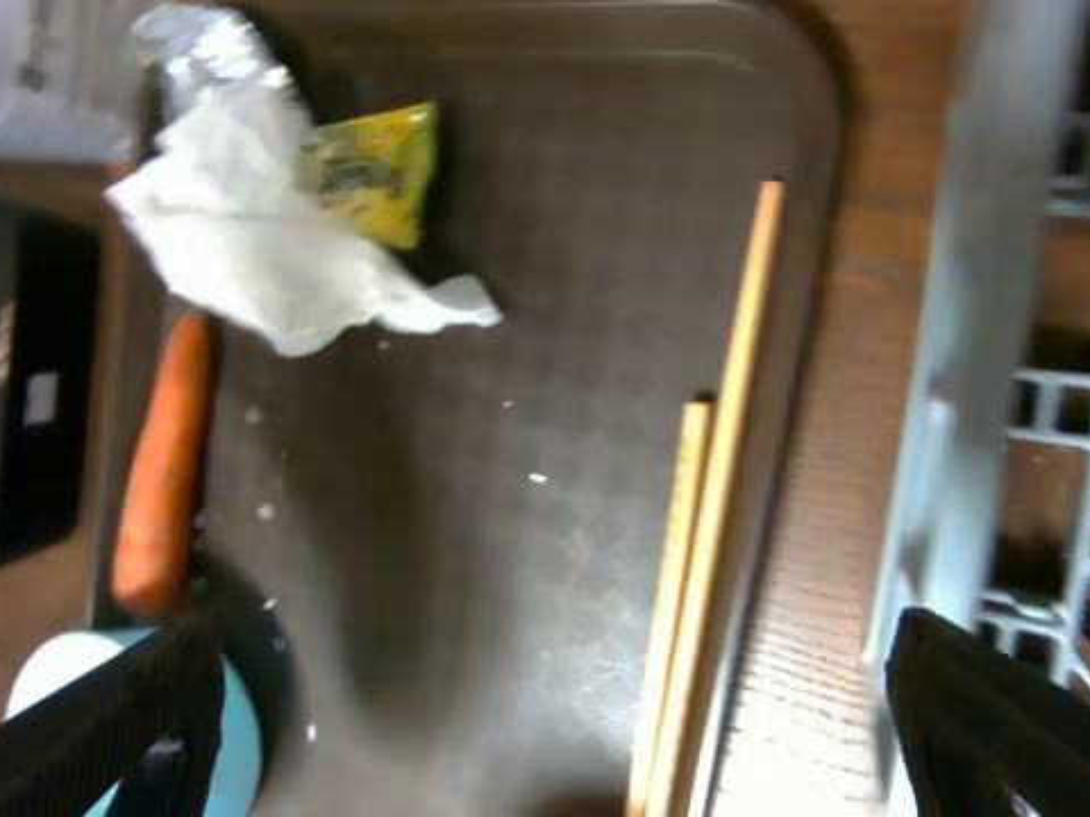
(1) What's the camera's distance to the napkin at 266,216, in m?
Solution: 0.270
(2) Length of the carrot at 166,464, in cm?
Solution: 13.6
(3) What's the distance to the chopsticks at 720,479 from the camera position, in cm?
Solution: 23.7
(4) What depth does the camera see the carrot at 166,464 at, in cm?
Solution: 32.0
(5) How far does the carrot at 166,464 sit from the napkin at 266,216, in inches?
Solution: 4.9
